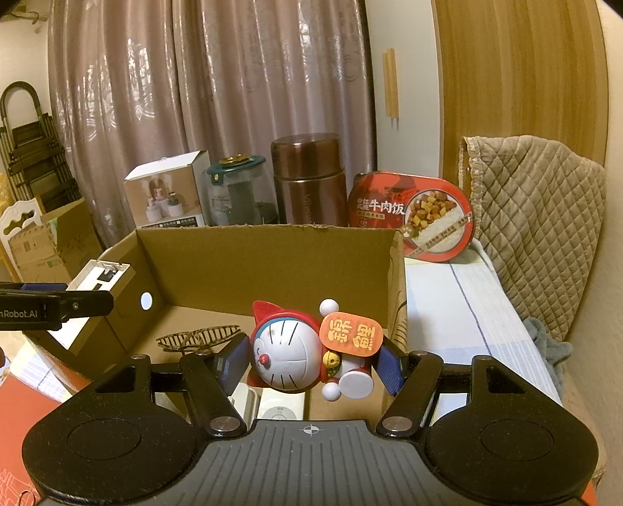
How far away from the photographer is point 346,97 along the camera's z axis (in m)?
1.193

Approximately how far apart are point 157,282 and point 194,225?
0.418 feet

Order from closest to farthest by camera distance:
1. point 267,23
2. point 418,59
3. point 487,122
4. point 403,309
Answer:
1. point 403,309
2. point 487,122
3. point 418,59
4. point 267,23

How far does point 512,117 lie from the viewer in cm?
42.6

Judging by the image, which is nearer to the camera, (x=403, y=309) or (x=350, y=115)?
(x=403, y=309)

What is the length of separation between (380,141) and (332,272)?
0.999m

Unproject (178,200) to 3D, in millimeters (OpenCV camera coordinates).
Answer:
(-219, -89, 443)

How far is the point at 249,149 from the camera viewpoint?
1.339 m

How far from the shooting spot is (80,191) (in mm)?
1435

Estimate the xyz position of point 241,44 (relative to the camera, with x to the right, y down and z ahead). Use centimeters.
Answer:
(-32.1, -97.2, 107.5)

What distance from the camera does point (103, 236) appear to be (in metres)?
1.555

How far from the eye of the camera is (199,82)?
111.2 cm

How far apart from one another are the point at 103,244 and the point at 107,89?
3.234 feet

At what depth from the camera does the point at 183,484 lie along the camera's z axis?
0.035 metres

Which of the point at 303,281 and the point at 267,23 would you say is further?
the point at 267,23

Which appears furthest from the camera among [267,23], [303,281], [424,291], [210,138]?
[210,138]

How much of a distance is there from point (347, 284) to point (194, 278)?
0.195 meters

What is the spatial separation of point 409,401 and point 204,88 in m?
1.447

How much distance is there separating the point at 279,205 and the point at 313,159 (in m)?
0.107

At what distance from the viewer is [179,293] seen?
38.1 cm

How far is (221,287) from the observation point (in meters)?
0.352

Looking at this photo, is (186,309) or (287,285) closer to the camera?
(287,285)

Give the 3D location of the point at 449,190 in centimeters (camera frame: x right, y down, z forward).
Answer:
(20.3, -9.5, 39.3)
